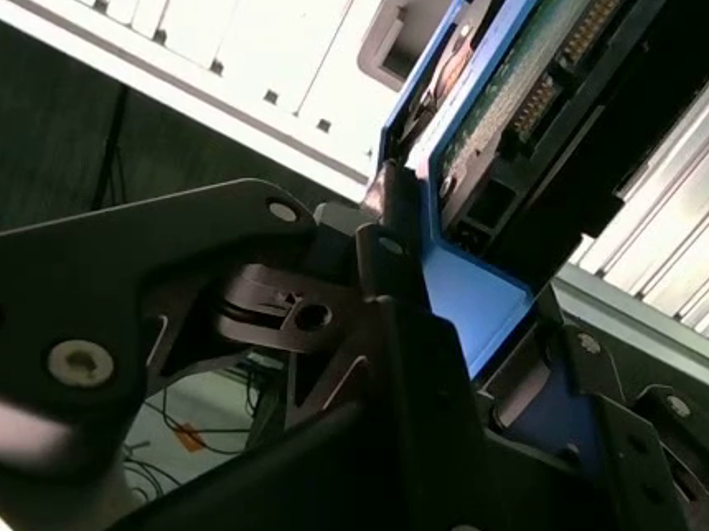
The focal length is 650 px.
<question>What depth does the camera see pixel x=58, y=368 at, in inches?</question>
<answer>Around 2.8 inches</answer>
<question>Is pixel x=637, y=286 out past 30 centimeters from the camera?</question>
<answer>Yes</answer>
